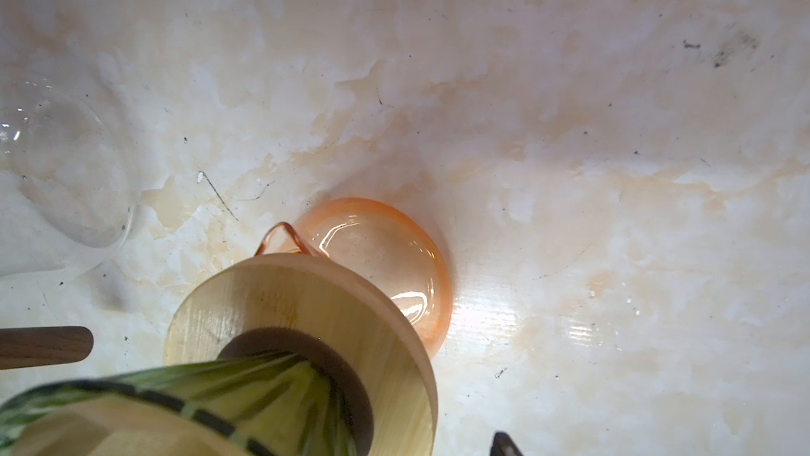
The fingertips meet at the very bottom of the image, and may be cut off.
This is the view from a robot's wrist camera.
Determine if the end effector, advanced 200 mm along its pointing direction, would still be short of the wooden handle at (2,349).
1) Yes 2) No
2) No
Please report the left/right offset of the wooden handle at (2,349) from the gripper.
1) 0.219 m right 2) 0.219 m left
2) 0.219 m left
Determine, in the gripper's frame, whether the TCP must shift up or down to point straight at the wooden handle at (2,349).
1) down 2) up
1) down
